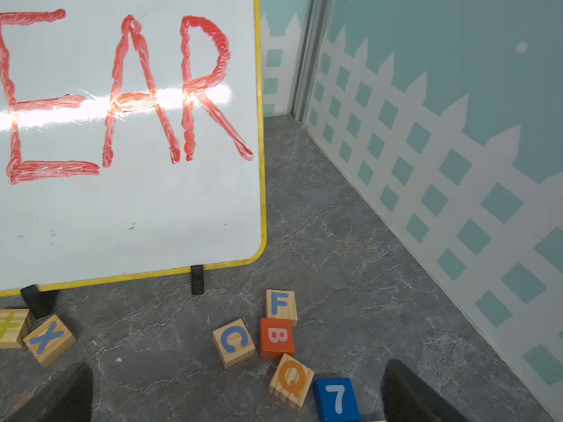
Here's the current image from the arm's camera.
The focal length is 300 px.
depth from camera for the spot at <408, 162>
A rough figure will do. Depth: 45 centimeters.
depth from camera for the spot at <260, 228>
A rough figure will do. Depth: 32 centimeters.
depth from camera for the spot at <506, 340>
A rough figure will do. Depth: 37 centimeters.
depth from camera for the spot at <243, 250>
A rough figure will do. Depth: 32 centimeters.
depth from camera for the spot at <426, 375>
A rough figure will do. Depth: 30 centimeters.
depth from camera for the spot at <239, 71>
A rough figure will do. Depth: 29 centimeters.
